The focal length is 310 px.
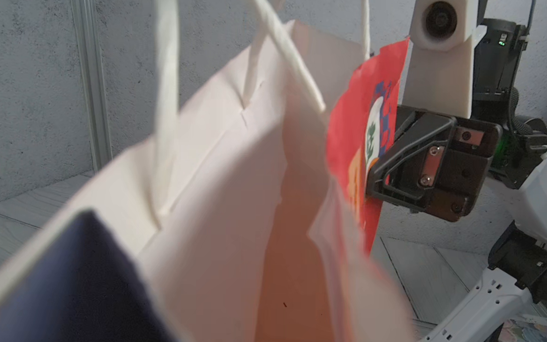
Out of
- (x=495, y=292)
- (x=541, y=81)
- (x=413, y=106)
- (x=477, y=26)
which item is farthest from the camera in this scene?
(x=541, y=81)

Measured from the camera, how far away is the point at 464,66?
214mm

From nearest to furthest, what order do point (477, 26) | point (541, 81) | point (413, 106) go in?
point (477, 26) → point (413, 106) → point (541, 81)

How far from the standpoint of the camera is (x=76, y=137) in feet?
2.475

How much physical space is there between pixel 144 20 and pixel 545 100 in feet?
2.669

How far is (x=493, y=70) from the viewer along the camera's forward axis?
28.7cm

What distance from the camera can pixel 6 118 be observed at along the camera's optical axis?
1.975ft

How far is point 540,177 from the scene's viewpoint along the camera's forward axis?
0.359 m

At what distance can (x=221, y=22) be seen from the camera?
693 mm

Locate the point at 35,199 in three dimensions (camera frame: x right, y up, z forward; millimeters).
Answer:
(-503, -61, 672)

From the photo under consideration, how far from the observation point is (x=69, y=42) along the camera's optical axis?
0.711m

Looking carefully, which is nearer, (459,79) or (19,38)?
(459,79)

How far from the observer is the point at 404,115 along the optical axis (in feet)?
0.764

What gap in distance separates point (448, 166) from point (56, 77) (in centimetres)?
75.7

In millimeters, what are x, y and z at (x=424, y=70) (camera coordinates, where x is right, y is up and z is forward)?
(107, 64, 230)

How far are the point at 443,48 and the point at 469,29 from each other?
0.016 meters

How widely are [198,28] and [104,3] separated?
20.6cm

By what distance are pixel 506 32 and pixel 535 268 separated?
0.318 metres

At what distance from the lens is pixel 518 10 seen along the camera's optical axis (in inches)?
23.02

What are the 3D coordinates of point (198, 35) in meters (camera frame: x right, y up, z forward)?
(-0.157, 0.259, 0.709)

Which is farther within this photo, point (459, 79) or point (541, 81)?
point (541, 81)

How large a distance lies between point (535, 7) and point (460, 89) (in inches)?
20.75
